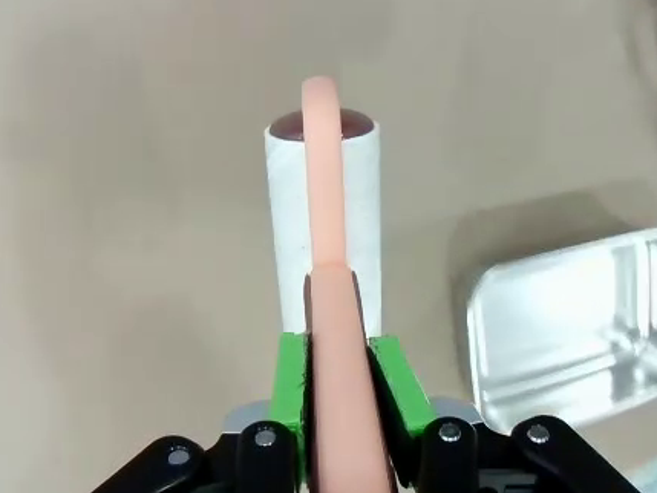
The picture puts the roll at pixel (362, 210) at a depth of 0.196 m.
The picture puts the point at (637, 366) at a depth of 0.395 m.
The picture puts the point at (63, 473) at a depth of 0.386 m.
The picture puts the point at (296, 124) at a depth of 0.200 m.
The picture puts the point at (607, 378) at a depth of 0.394 m.
